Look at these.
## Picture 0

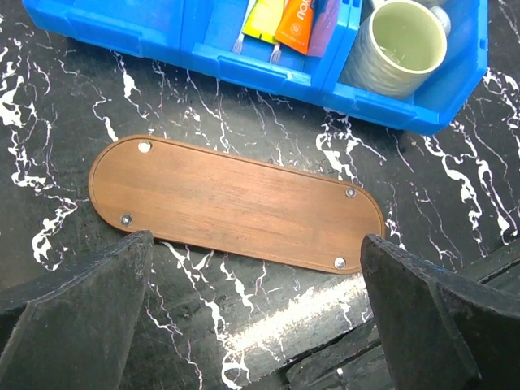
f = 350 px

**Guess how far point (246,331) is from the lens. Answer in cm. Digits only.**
35.6

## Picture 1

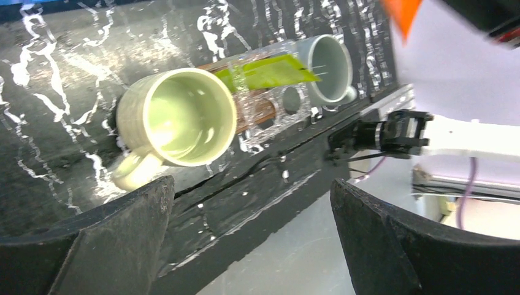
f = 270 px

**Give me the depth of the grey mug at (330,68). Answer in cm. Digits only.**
40.8

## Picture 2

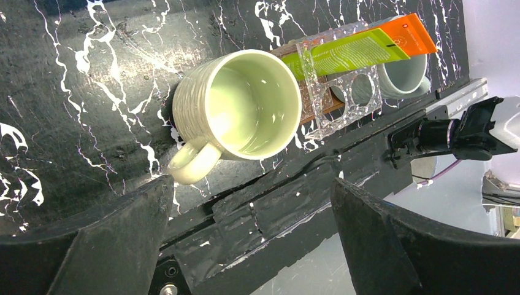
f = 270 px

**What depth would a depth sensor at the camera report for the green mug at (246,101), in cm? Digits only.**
29.6

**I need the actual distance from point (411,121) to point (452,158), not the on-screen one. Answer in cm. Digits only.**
17.9

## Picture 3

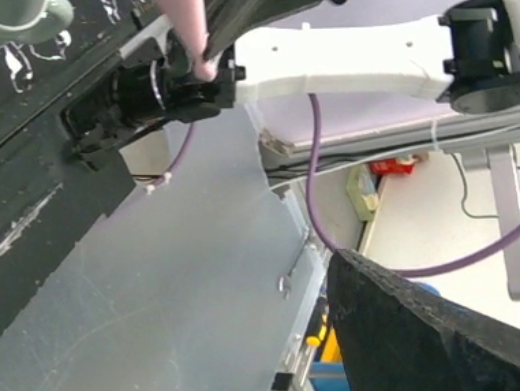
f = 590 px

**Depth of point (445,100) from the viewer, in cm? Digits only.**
57.1

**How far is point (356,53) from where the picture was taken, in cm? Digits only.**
55.2

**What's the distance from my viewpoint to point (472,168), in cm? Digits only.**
85.3

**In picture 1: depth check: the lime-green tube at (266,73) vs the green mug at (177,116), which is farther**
green mug

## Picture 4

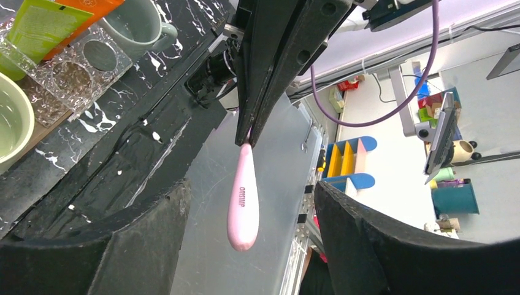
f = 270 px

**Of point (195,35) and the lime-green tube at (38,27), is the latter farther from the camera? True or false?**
false

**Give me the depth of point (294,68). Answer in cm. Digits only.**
17.8

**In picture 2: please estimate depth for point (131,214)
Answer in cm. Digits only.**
9.9

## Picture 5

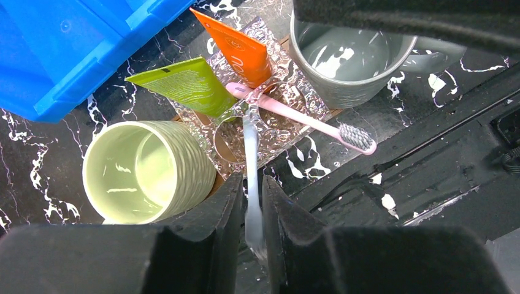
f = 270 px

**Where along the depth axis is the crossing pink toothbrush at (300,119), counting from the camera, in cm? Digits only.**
19.8

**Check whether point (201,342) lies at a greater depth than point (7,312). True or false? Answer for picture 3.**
true

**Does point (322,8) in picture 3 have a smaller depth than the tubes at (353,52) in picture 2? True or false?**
false

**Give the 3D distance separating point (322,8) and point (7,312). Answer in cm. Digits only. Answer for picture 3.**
57.5

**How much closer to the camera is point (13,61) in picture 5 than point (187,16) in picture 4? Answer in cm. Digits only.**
24.8

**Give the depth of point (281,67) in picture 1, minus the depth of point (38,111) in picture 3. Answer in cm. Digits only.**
-28.0

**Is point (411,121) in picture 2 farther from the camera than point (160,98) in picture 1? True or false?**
true

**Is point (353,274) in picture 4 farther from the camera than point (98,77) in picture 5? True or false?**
false

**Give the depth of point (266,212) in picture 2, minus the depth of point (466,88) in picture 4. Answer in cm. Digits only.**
-275.1

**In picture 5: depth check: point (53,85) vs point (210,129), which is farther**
point (53,85)

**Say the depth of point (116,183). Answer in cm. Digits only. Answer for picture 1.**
23.8

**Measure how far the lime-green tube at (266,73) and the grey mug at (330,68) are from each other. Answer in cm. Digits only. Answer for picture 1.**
18.8

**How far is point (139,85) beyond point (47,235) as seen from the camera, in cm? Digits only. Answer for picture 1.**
18.2

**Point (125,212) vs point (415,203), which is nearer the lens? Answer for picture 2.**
point (125,212)

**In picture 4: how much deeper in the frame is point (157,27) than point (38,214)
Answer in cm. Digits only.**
5.9

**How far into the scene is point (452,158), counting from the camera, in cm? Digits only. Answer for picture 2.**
59.8

